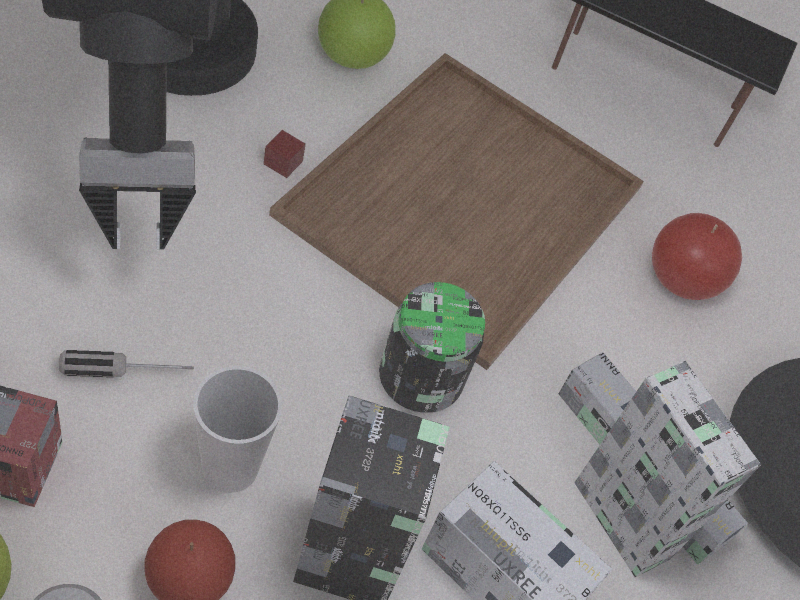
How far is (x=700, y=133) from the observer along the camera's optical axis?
4.196 ft

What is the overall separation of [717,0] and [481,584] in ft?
2.743

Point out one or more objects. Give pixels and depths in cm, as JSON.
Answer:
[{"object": "tray", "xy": [460, 199], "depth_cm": 116.2}, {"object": "cube", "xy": [284, 153], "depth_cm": 112.3}]

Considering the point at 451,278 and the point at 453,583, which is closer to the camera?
the point at 453,583

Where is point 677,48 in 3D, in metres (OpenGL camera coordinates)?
(0.284, 0.257, -1.196)

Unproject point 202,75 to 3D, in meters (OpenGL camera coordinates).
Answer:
(-0.195, 0.222, -1.156)

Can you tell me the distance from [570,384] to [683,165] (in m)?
0.341

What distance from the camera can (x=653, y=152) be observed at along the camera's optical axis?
1.250 m

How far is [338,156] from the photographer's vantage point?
1.154 m

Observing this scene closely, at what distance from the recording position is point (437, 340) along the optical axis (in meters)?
0.945

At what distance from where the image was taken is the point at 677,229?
110.3cm

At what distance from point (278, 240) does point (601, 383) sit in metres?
0.327

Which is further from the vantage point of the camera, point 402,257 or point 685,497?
point 402,257

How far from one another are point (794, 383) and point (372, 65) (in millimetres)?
529

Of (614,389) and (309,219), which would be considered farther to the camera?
(309,219)

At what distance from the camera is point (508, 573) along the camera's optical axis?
870 millimetres

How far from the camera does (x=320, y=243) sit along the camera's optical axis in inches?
42.93

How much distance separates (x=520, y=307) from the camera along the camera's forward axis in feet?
3.609
